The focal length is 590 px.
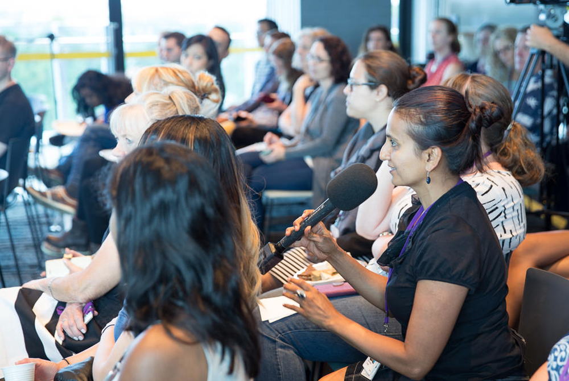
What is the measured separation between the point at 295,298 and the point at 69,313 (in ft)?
2.52

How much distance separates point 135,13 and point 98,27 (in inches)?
20.6

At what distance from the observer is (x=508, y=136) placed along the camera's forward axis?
6.61 ft

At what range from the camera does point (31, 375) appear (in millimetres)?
1374

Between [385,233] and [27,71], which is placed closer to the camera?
[385,233]

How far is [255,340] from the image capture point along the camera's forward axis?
1.03 metres

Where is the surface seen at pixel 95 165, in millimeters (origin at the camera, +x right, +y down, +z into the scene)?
(-1175, -158, 3645)

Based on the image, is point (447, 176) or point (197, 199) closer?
point (197, 199)

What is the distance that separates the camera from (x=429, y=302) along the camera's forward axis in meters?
1.29

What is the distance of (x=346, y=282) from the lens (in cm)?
190

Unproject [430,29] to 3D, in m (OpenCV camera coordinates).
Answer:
(1.29, -1.42, 5.17)

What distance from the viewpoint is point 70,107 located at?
664 centimetres

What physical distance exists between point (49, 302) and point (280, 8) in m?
6.22

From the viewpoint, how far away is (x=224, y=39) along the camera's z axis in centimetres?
519

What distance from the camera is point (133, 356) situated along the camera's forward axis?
91 cm

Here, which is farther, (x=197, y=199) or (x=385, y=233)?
(x=385, y=233)

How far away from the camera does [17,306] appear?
5.91 feet

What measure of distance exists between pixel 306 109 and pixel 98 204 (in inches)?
64.3

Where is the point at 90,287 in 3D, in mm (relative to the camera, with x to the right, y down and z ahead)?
(-571, 285, 1719)

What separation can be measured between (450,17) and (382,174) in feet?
18.4

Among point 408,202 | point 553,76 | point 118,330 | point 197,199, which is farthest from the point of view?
point 553,76

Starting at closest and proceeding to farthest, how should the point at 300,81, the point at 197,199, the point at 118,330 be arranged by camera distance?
the point at 197,199, the point at 118,330, the point at 300,81

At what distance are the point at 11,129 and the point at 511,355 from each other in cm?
313
